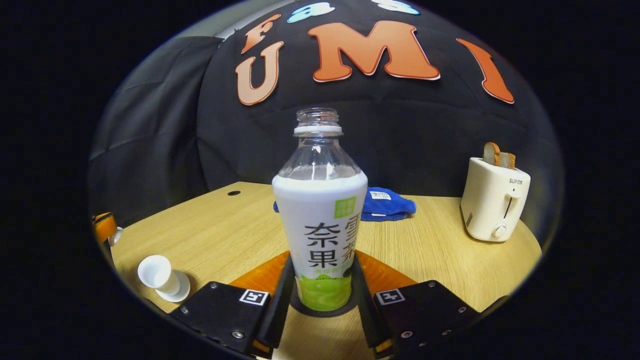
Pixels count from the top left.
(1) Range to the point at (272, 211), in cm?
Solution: 37.1 cm
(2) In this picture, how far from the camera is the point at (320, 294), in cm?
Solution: 10.1 cm
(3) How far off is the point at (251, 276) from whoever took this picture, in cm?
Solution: 9.1 cm
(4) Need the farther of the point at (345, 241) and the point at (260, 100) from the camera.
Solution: The point at (260, 100)
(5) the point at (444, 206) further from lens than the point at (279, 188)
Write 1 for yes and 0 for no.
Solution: 1
